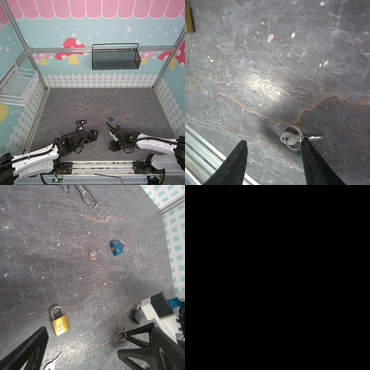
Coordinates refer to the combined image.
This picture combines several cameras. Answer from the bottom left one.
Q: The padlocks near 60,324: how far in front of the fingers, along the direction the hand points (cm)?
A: 5.8 cm.
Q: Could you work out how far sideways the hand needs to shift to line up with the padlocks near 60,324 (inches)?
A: 2.5 in to the left.
